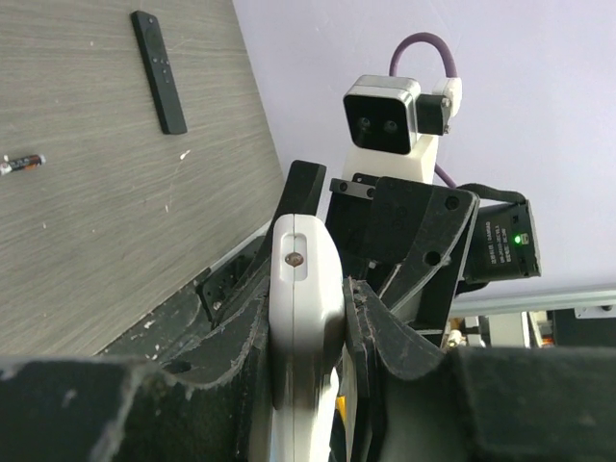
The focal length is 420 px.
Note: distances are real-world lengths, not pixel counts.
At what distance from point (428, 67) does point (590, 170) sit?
1.104ft

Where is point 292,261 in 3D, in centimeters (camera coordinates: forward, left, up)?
(11.6, 0.4, -0.8)

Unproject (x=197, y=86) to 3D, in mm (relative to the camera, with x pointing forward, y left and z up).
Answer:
(621, 163, 214)

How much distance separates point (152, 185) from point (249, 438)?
47.2 centimetres

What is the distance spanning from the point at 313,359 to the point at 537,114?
0.752 metres

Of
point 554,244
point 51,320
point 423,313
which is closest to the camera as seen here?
point 423,313

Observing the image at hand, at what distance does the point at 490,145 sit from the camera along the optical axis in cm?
74.2

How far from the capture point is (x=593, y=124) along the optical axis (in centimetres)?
68.0

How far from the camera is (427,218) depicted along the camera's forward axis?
219 millimetres

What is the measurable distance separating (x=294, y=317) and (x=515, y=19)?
0.753 meters

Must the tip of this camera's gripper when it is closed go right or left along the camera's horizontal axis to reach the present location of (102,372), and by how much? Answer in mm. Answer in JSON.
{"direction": "left", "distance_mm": 19}

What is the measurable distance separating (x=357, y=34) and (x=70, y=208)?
1.877 feet

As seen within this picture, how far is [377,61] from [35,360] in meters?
0.796

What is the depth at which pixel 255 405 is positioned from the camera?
0.269 ft

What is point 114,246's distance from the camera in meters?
0.439

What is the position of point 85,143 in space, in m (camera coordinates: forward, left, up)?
(0.426, 0.225, 0.088)

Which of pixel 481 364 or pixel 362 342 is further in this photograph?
pixel 362 342

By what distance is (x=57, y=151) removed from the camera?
39.7cm

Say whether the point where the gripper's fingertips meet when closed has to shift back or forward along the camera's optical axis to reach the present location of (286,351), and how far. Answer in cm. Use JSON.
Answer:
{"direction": "back", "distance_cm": 4.3}

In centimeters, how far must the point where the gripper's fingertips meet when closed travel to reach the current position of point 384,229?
10.6

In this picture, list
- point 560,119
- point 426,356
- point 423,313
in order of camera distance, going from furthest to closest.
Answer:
point 560,119, point 423,313, point 426,356

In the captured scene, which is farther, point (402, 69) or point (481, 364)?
point (402, 69)

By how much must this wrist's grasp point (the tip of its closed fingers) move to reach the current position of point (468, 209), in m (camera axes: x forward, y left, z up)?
(0.063, -0.081, 0.030)

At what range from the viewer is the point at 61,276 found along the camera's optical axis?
1.252 feet

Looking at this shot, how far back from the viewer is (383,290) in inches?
8.05

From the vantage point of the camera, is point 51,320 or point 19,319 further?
point 51,320

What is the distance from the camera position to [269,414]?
11.0 cm
